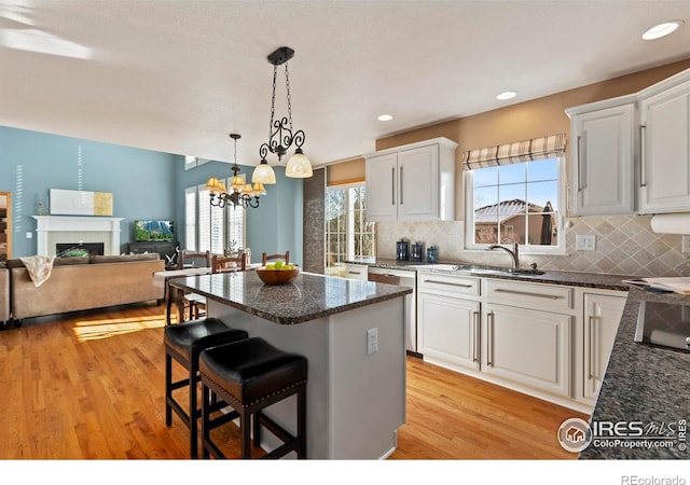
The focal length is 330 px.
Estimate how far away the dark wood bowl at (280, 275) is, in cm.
210.9
